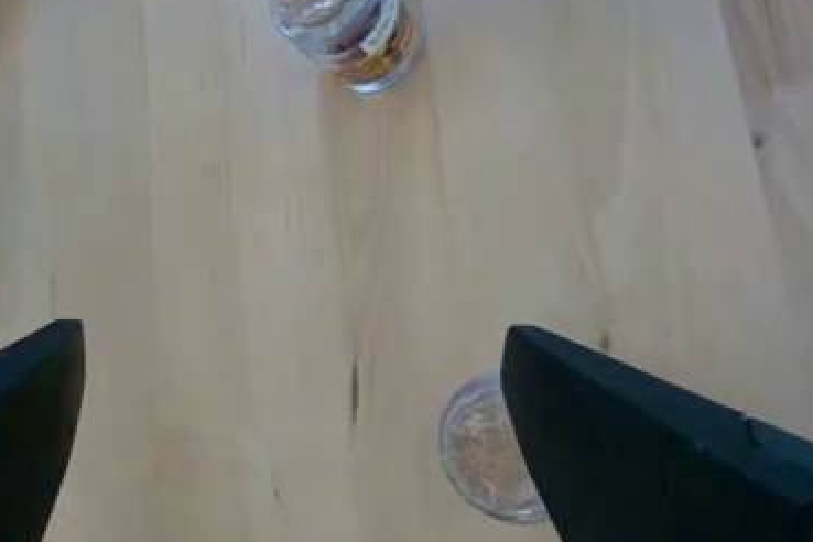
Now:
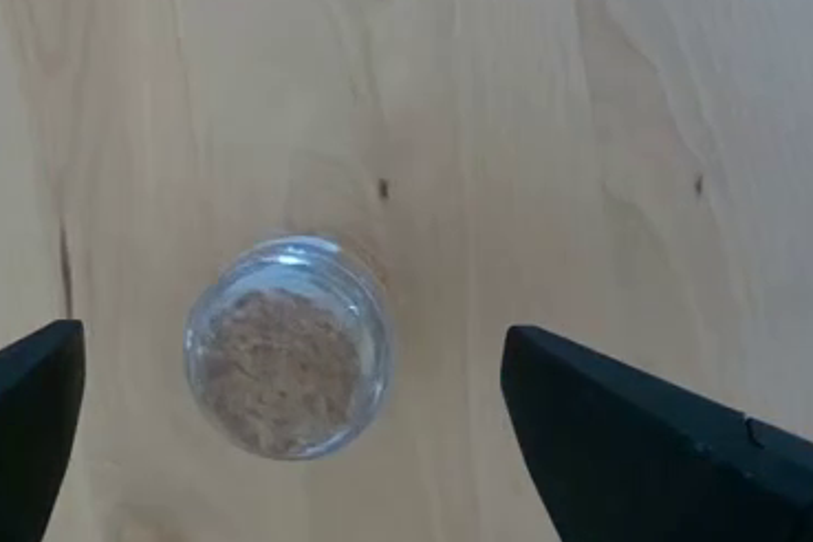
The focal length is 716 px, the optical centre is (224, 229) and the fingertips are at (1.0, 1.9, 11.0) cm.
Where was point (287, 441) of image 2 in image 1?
[509, 500]
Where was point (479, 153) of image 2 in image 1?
[688, 321]
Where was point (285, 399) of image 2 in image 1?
[507, 468]
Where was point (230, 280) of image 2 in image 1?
[475, 382]
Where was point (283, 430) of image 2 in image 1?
[505, 491]
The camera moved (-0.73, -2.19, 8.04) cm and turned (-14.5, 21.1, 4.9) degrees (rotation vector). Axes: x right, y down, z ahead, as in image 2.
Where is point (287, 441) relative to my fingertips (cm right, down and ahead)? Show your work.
Same point in image 1: (509, 500)
Lens distortion: small
With the camera's turn undone = (509, 500) rotated by (14.5, -21.1, -4.9) degrees = (235, 283)
Parallax in y = 283 - 441 = -158 px
Pixels from centre = 283 - 229 = 54 px
Depth = (focal length * move down - pixels from centre * move ahead) / parallax = (716 * (-2.19) - 54 * 8.04) / (-158) = (-1568.04 - 434.16) / (-158) = -2002.2 / (-158) = 12.7 cm
Right of the camera = (x - centre x) * depth / focal length = (287 - 224) * 12.7 / 716 = 1.1 cm
Down from the camera = (y - centre y) * depth / focal length = (441 - 229) * 12.7 / 716 = 3.8 cm
From the fingertips = (right, down, depth) - fingertips = (1.1, 3.8, 12.7) - (1.0, 1.9, 11.0) = (0.1, 1.9, 1.7) cm
Between the fingers? no
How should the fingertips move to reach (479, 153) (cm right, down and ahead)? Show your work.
Same point in image 1: (688, 321)
Lens distortion: small
With the camera's turn undone = (688, 321) rotated by (14.5, -21.1, -4.9) degrees = (373, 113)
Parallax in x = 373 - 479 = -106 px
Pixels from centre = 373 - 224 = 149 px
Depth = (focal length * move right - pixels from centre * move ahead) / parallax = (716 * (-0.73) - 149 * 8.04) / (-106) = (-522.68 - 1197.96) / (-106) = -1720.64 / (-106) = 16.2 cm
Right of the camera = (x - centre x) * depth / focal length = (479 - 224) * 16.2 / 716 = 5.8 cm
Down from the camera = (y - centre y) * depth / focal length = (153 - 229) * 16.2 / 716 = -1.7 cm
From the fingertips = (right, down, depth) - fingertips = (5.8, -1.7, 16.2) - (1.0, 1.9, 11.0) = (4.8, -3.6, 5.2) cm
Between the fingers? no
